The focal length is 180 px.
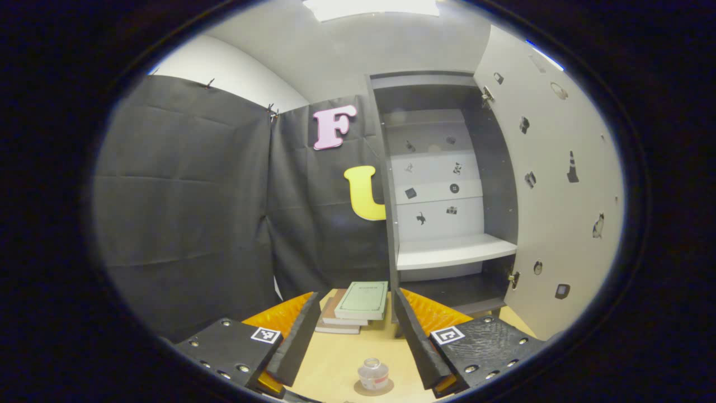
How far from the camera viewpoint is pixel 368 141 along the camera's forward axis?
38.30 inches

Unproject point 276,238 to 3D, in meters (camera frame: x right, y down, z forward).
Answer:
(-0.496, 0.244, 0.990)

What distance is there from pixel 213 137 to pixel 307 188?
27.06 inches

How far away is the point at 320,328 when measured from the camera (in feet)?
1.675

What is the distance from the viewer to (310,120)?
3.484 feet

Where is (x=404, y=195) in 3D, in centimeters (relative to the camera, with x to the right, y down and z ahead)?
(19.7, -3.6, 72.7)

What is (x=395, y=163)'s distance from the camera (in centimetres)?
74.2

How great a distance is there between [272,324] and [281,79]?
8.804 feet

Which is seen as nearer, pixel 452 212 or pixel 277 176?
pixel 452 212

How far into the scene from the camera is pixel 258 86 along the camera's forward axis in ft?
4.102

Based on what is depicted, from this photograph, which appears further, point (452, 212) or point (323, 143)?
point (323, 143)

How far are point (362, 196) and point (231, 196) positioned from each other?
0.729 metres

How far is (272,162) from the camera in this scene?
1039 mm

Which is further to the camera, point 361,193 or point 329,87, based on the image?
point 329,87

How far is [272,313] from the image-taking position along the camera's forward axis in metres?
0.096

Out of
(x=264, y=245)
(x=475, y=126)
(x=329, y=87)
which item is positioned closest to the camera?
(x=475, y=126)

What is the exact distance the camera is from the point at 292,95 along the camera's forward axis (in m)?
1.871

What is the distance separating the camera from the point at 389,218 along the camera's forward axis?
429mm

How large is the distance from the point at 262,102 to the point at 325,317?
6.513 feet

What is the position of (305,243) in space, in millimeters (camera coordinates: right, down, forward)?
(-312, 275, 1001)

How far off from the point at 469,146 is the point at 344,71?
207.9 centimetres

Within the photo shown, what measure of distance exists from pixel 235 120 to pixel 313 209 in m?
0.846

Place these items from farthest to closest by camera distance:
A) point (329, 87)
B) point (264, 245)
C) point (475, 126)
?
point (329, 87) > point (264, 245) > point (475, 126)
